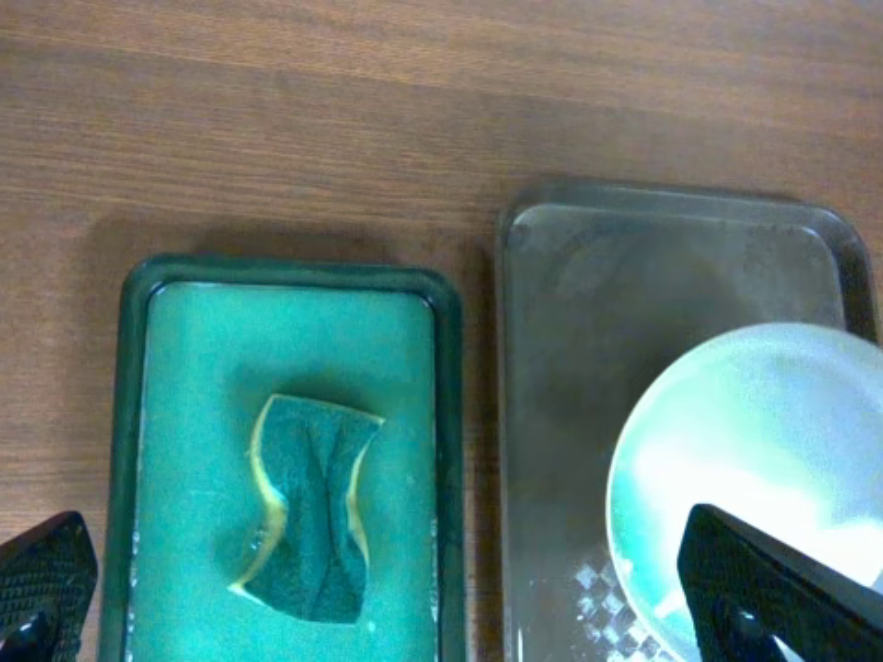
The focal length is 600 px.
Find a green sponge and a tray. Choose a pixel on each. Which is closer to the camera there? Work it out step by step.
Green sponge: pixel (302, 578), depth ~ 31.7 cm
Tray: pixel (641, 267), depth ~ 43.0 cm
Comparison: 31.7 < 43.0
Closer: green sponge
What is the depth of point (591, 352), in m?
0.41
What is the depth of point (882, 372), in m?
0.33
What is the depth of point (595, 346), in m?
0.41
